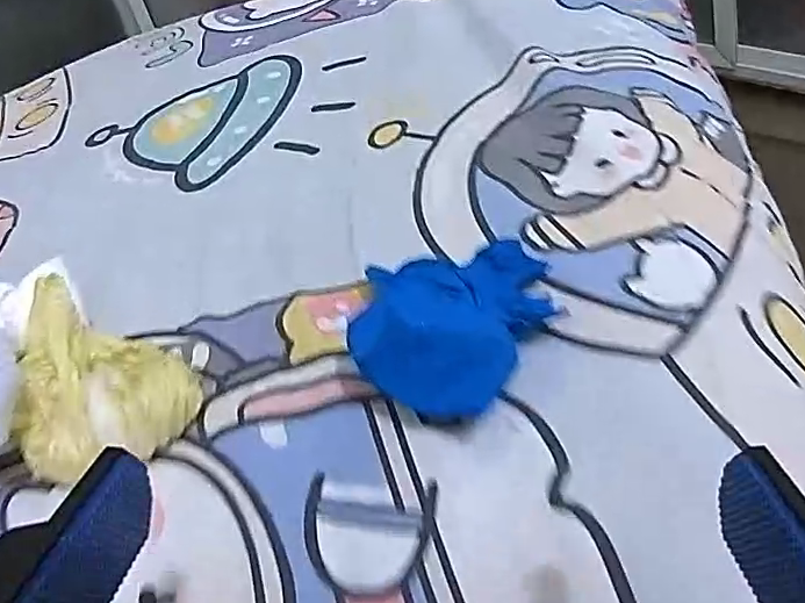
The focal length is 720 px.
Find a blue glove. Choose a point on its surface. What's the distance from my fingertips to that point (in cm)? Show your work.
Where the fingertips would meet: pixel (442, 447), depth ≈ 12.9 cm
Blue glove: pixel (438, 338), depth ≈ 22.4 cm
Forward = object depth − fingertip depth = 22.4 − 12.9 = 9.5 cm
Right of the fingertips ≈ -0.1 cm
Down from the fingertips ≈ -0.9 cm
Straight-line distance = √(forward² + right² + down²) = √(9.5² + (-0.1)² + (-0.9)²) = 9.5 cm
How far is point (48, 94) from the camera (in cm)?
62.1
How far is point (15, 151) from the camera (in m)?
0.527
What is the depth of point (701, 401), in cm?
21.5
